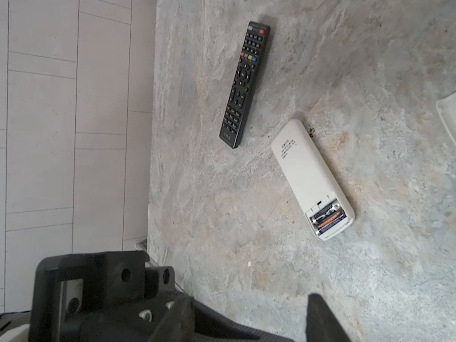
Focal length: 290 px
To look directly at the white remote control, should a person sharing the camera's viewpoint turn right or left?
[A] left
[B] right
B
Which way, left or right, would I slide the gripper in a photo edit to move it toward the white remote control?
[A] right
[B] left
A
